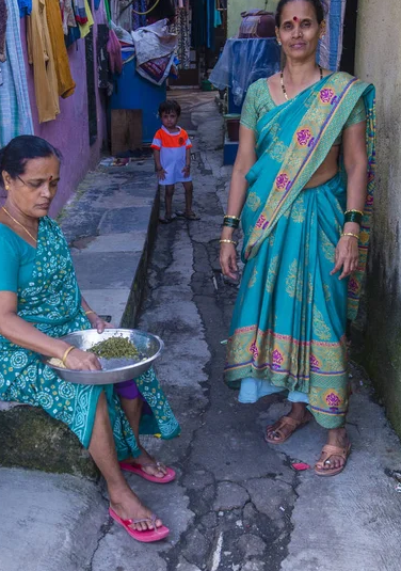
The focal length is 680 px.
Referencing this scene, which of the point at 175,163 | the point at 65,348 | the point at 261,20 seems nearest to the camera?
the point at 65,348

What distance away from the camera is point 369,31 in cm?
367

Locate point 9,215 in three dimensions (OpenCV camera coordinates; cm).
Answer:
(-68, -25, 239)

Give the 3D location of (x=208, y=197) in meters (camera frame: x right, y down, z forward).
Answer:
(0.09, -1.03, 7.98)

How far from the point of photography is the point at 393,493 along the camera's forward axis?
2750mm

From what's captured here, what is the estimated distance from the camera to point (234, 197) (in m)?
3.00

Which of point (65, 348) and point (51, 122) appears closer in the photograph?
point (65, 348)

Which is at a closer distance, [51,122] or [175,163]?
[51,122]

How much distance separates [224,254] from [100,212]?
328 cm

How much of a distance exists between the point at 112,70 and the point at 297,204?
7279 mm

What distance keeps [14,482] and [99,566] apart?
0.49 metres

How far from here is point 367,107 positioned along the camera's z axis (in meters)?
2.73

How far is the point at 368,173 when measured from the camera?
9.29ft

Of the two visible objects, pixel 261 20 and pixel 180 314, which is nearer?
pixel 180 314

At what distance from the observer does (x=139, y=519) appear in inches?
96.8

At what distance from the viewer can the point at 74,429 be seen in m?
2.37

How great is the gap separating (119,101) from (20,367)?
8006 mm

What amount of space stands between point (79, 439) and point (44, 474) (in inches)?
14.2

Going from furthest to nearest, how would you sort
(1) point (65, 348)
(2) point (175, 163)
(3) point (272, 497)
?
(2) point (175, 163) → (3) point (272, 497) → (1) point (65, 348)

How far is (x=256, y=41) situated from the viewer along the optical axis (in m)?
8.86

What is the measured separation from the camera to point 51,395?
7.95 feet

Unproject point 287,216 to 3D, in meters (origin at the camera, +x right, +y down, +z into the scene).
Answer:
(0.36, -0.28, 2.78)

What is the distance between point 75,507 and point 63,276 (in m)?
0.86
